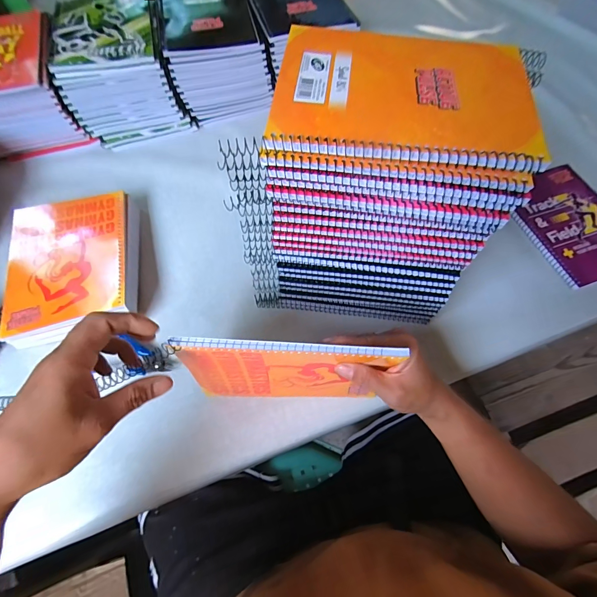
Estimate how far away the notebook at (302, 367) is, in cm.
33.0
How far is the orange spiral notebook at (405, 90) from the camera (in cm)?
26.3
